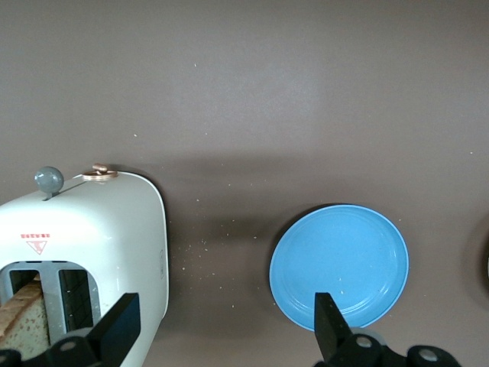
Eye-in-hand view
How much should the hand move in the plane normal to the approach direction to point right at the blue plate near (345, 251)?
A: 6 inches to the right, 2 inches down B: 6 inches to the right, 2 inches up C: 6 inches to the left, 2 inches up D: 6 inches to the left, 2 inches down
A
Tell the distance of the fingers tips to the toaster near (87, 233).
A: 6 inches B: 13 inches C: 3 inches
A
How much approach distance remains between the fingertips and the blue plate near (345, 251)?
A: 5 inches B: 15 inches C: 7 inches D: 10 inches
D
